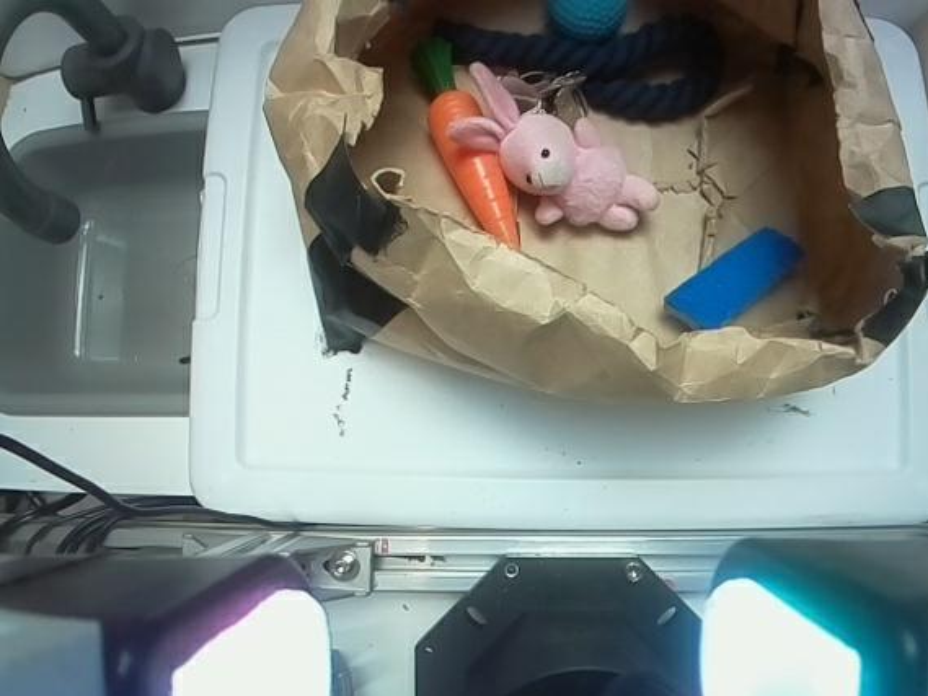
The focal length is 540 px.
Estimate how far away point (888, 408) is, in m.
0.282
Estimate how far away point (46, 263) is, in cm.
30.1
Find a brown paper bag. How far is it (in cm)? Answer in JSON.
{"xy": [795, 154], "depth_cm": 28.7}
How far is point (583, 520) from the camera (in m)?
0.282
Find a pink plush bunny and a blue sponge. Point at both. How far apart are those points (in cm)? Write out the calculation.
Pink plush bunny: pixel (560, 163), depth ≈ 25.1 cm
Blue sponge: pixel (711, 297), depth ≈ 26.3 cm
Offset across the image ≈ 9.8 cm
Depth offset = 26.3 − 25.1 = 1.2 cm
Total distance = √(offset across the image² + depth offset²) = √(9.8² + 1.2²) = 9.9 cm
